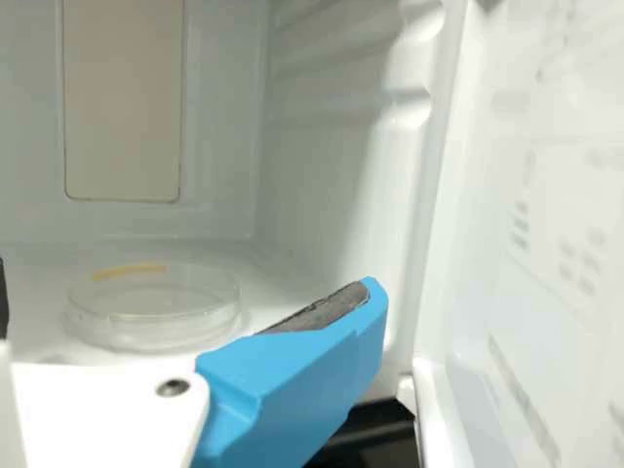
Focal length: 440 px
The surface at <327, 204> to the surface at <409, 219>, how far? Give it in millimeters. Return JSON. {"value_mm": 104}
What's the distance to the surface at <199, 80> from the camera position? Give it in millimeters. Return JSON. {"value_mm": 425}
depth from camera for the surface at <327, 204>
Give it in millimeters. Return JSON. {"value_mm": 334}
